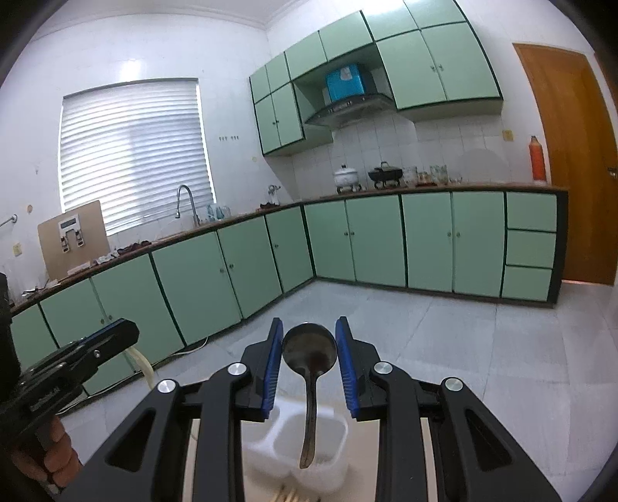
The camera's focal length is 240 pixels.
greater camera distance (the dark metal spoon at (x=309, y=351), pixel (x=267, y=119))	pixel (x=267, y=119)
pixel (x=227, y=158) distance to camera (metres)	2.13
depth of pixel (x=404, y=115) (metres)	1.44
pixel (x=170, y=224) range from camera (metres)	1.78
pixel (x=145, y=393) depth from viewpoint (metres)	1.02
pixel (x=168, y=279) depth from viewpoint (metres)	1.33
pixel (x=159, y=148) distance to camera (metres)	1.61
